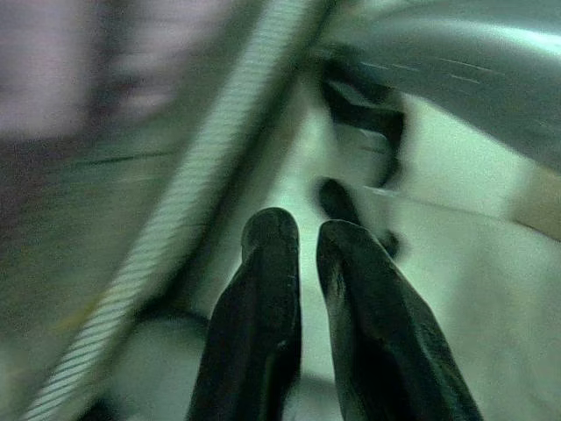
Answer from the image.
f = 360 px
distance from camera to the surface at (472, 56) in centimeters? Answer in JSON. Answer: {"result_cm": 21.5}
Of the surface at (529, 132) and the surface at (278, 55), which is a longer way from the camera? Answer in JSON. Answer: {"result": "surface at (278, 55)"}
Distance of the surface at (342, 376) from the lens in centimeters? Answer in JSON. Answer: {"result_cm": 7.0}
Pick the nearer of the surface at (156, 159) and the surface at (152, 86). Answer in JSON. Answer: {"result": "surface at (152, 86)"}
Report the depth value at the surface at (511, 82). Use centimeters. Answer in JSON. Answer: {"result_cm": 20.7}
